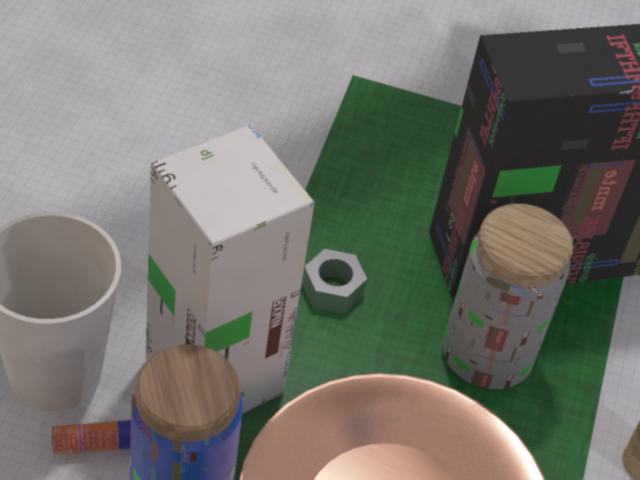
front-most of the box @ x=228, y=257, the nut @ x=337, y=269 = box
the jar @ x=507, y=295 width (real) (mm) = 62
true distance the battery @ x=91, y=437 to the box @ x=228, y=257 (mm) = 181
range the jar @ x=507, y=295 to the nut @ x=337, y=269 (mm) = 163
